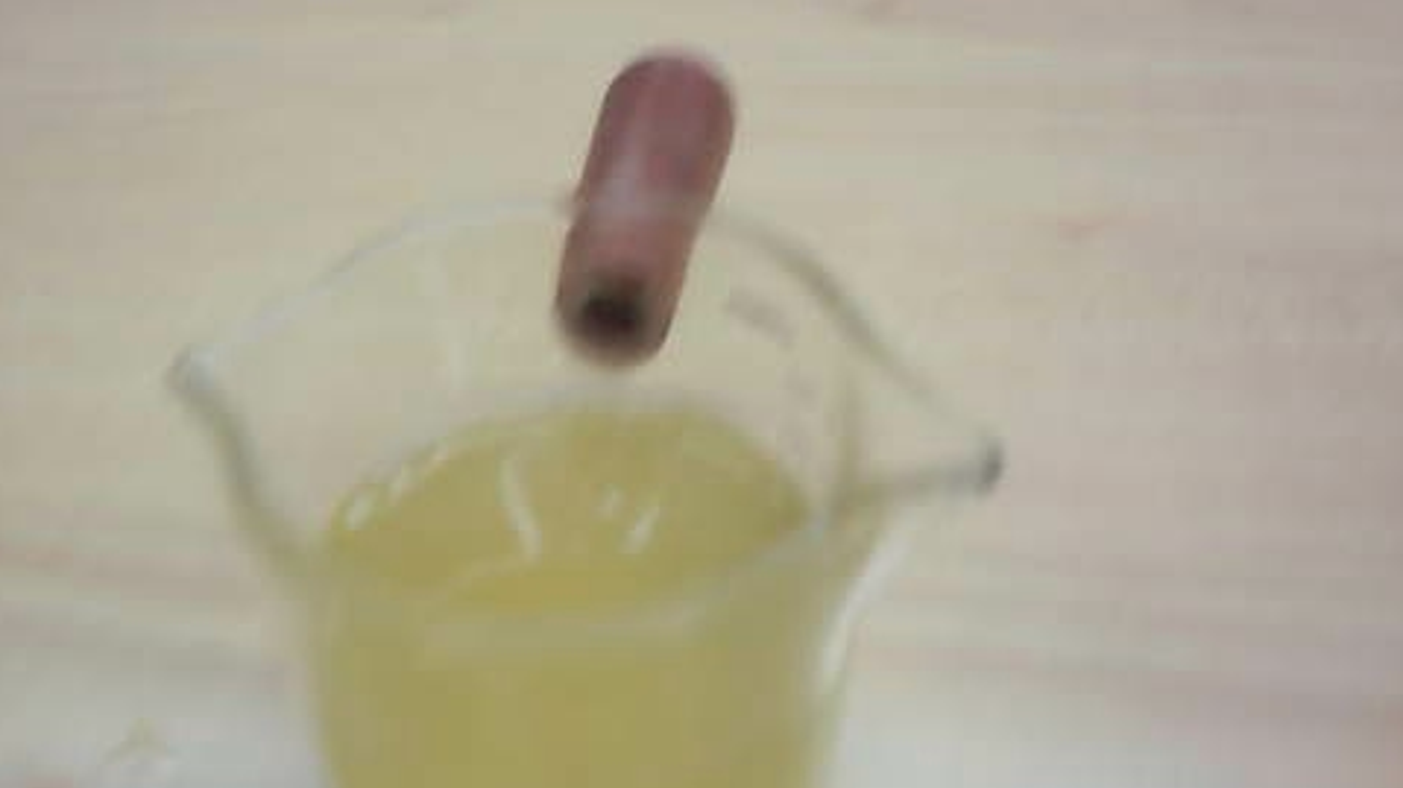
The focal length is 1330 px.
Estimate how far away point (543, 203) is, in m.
0.241
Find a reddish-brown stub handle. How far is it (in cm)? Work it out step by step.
Position in the image: (663, 133)
Edges: (581, 185), (701, 225)
Span in pixels = sqrt((701 - 581)^2 + (225 - 185)^2) = 126 px
True span: about 1.6 cm
Depth = focal length * true span / span in pixels = 1330 * 1.6 / 126 = 16.9 cm
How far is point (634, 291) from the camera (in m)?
0.151
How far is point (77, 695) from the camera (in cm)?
17.0
